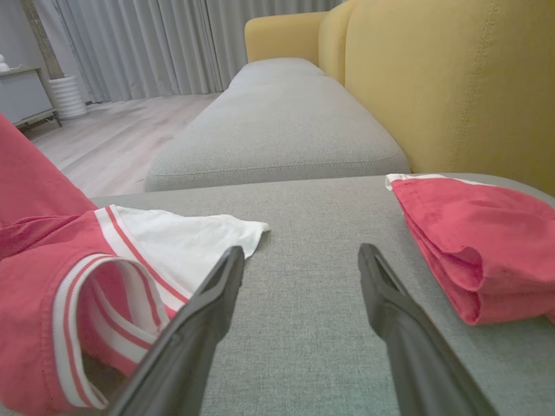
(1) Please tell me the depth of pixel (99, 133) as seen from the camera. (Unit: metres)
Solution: 2.331 m.
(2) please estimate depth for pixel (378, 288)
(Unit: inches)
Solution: 3.2 in.
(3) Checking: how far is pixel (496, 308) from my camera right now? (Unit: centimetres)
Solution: 15.0 cm.
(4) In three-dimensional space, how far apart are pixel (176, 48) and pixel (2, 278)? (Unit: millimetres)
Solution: 3789 mm.
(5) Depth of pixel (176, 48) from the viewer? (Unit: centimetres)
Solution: 334.8 cm.
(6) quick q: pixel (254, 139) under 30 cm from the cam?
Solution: No.
